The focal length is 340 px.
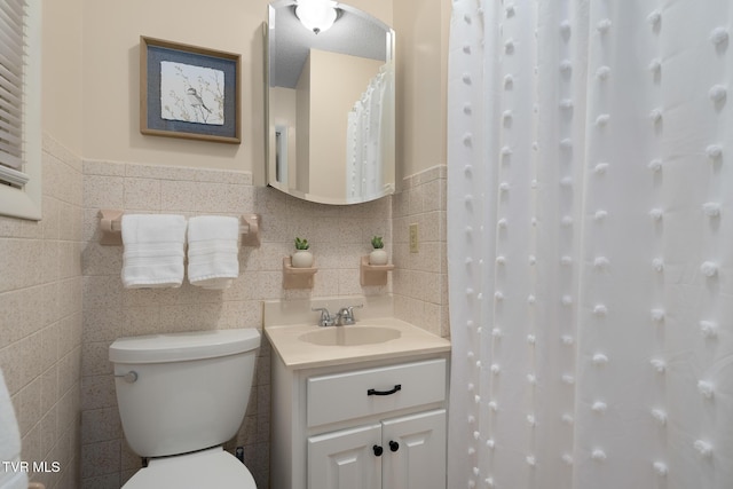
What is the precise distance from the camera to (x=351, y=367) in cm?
108

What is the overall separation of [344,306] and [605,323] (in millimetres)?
1047

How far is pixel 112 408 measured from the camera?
1.26 m

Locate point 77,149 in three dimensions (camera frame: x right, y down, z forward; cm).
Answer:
(-101, -33, 119)

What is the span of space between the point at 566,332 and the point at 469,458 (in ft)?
1.96

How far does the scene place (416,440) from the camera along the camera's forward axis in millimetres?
1160

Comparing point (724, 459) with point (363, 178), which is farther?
point (363, 178)

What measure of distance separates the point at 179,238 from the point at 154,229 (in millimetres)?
82

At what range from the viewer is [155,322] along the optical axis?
1.31m

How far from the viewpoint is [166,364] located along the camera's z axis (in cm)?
111

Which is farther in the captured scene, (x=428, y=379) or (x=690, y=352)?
(x=428, y=379)

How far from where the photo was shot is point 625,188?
2.25 ft

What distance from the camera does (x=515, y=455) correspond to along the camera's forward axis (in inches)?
36.5

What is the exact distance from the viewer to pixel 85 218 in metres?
1.23

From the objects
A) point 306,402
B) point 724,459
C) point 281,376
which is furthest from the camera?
point 281,376

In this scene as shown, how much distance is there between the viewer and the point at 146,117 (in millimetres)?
1300

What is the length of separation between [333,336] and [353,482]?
0.54 metres

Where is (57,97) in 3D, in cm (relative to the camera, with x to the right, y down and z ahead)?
(-93, -44, 103)

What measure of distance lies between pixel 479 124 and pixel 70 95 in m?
1.36

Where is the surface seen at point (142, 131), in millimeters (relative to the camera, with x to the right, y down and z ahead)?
(-851, -431, 1298)

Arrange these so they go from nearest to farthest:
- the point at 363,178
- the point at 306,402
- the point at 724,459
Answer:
the point at 724,459
the point at 306,402
the point at 363,178

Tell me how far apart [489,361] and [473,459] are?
1.18 ft

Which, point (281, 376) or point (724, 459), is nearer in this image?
point (724, 459)
